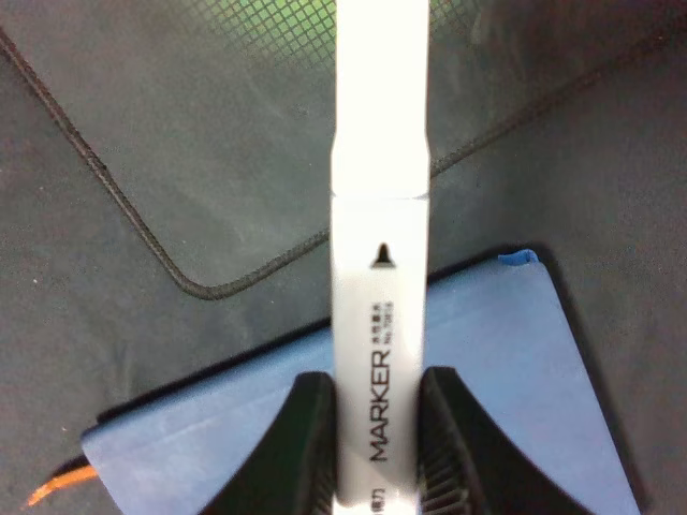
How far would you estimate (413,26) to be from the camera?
0.095 meters

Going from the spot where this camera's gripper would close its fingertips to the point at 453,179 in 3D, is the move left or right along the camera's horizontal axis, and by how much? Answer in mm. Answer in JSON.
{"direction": "right", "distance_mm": 38}

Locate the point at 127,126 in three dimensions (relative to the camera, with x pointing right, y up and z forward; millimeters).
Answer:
(-84, 52, 249)

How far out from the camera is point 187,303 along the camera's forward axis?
0.274m

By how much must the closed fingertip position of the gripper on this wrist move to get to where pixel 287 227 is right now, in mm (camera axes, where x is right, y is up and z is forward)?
(-29, 44, 140)

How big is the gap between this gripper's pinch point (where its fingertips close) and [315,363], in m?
0.144

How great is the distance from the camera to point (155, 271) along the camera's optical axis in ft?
0.882

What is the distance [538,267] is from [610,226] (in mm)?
37

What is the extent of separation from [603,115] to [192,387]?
0.653ft

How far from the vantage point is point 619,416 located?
294 millimetres

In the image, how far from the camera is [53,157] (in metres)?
0.252

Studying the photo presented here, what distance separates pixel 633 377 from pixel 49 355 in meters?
0.253

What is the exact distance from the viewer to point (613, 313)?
279 millimetres

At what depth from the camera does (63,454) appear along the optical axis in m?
0.297

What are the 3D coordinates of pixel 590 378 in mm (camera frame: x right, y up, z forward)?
(105, -51, 286)

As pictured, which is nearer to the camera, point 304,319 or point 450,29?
point 450,29

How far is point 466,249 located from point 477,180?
2.9 cm

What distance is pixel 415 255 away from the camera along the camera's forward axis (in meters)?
0.101

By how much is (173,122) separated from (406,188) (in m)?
0.174

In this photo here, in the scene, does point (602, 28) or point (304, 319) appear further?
point (304, 319)

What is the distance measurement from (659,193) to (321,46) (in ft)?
0.478

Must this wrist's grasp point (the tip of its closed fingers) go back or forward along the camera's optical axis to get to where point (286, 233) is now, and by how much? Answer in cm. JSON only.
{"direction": "forward", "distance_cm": 14.0}

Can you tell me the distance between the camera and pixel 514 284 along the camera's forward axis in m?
0.258

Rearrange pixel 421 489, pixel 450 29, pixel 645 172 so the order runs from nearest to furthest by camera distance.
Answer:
pixel 421 489 → pixel 450 29 → pixel 645 172

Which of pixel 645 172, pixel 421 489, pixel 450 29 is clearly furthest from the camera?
pixel 645 172

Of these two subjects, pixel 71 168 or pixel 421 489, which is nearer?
pixel 421 489

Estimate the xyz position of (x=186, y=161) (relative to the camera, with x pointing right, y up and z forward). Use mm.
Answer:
(-63, 39, 254)
